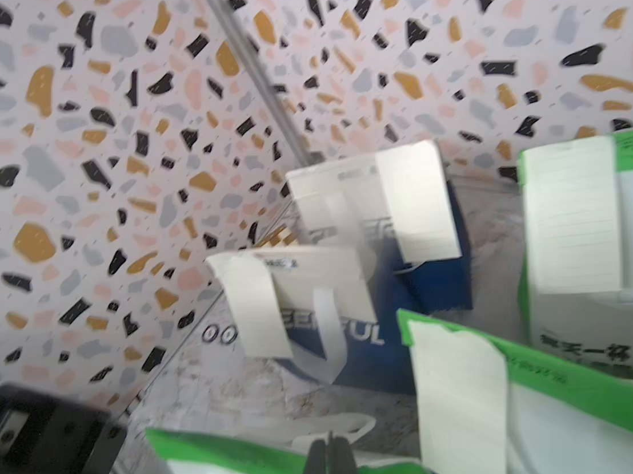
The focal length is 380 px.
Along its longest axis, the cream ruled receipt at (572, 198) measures 0.14 m.
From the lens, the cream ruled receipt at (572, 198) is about 0.35 m away.
